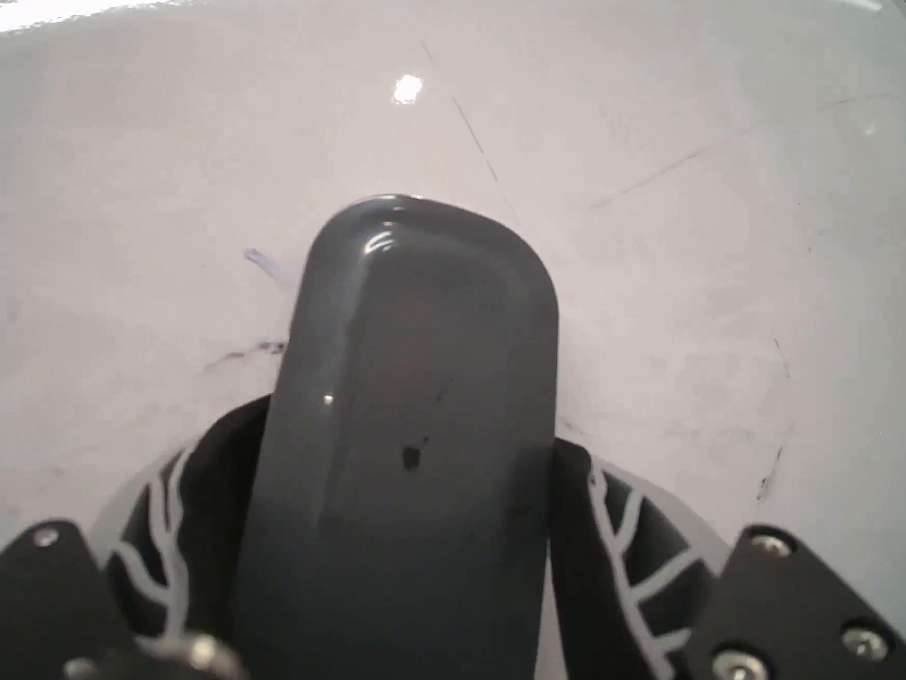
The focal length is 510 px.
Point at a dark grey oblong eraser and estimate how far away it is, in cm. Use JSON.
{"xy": [390, 576], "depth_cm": 8.9}
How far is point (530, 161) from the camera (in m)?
0.150
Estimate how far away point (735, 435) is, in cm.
14.3
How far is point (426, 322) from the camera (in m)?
0.100
